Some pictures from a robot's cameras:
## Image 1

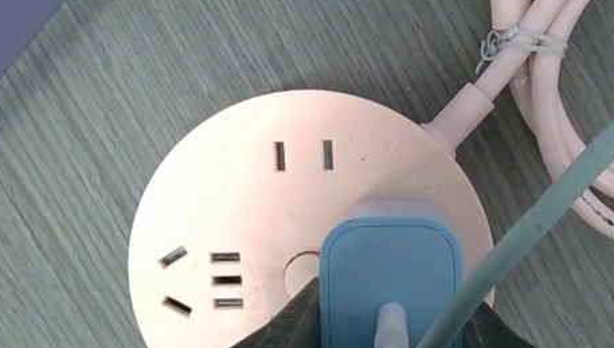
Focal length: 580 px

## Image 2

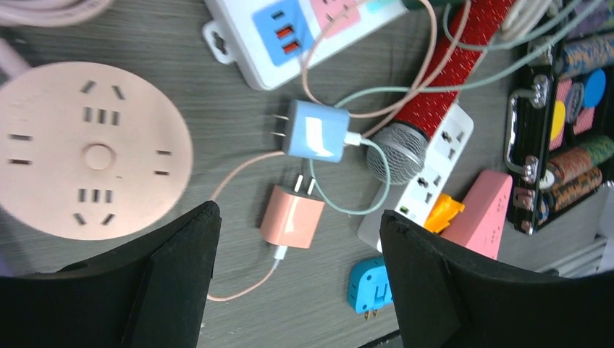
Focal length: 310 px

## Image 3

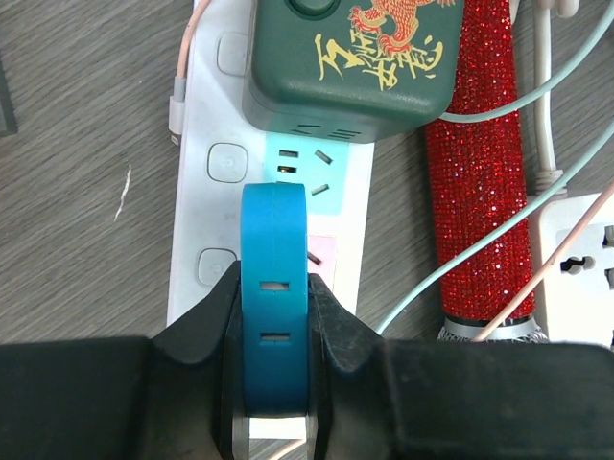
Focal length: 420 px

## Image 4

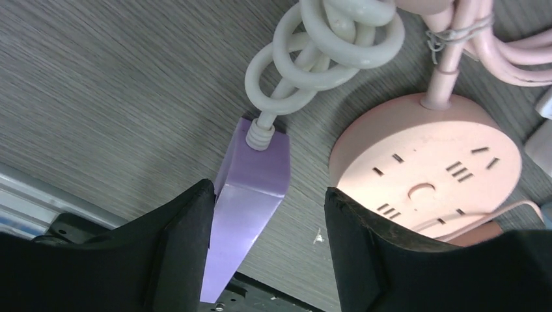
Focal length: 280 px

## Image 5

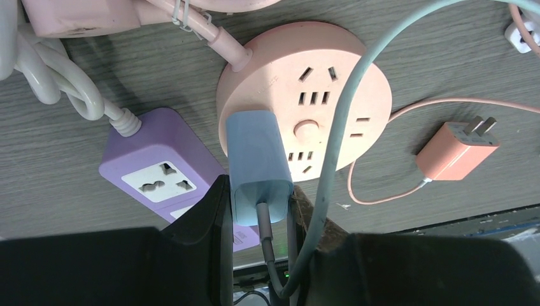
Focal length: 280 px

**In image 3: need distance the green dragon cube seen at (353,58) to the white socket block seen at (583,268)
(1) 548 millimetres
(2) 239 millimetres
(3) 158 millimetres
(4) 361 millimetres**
(3)

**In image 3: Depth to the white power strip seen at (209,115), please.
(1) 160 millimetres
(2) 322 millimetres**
(1)

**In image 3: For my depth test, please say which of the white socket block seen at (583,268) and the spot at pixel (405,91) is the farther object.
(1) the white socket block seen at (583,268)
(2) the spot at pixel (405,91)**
(1)

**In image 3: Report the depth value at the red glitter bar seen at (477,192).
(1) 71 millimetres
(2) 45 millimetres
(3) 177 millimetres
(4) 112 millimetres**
(3)

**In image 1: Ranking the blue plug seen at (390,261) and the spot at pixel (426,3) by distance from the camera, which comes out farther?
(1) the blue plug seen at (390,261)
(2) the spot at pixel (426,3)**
(2)

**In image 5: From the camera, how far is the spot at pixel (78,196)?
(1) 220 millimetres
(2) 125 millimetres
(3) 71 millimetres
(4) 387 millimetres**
(1)

